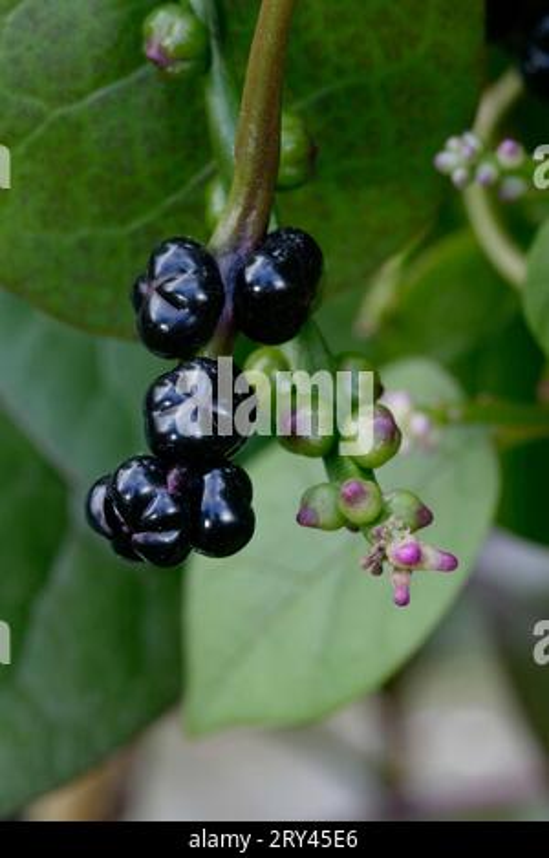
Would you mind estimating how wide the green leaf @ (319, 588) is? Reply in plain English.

About 2.3cm, judging by the image.

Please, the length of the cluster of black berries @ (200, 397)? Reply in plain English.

Looks like 2.3cm.

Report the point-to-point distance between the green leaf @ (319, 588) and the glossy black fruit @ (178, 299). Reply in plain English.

About 7.9cm apart.

